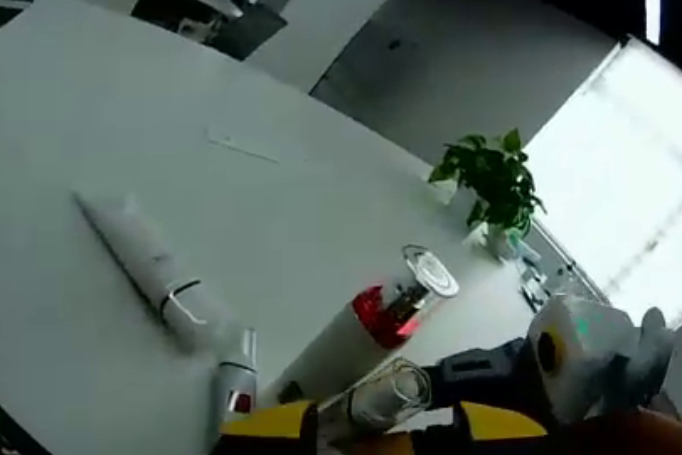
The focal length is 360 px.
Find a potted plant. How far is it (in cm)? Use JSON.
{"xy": [484, 165], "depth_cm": 112.6}
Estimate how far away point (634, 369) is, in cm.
13.9
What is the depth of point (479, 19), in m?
2.93
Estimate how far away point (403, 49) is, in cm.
335.7
